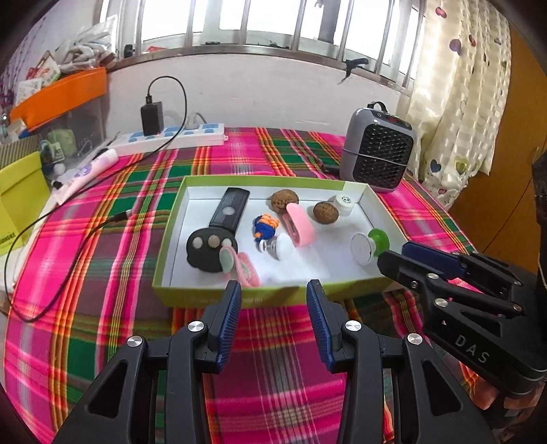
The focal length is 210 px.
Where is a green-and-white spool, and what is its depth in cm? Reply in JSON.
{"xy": [371, 244], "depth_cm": 18.8}
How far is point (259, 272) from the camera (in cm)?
18.8
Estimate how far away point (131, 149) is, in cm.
32.3
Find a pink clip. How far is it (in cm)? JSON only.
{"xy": [244, 270], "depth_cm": 16.1}
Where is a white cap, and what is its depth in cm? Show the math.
Pixel: (345, 203)
Edge pixels: (339, 194), (350, 214)
Size in the image = √((350 - 339)² + (214 - 194)²) = 23 px
Actual size ≈ 2.9 cm
Distance = focal length · actual size / size in the image = 210 · 2.9 / 23 = 26.5 cm
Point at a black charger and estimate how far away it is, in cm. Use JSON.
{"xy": [152, 118], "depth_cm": 31.6}
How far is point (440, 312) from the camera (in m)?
0.066
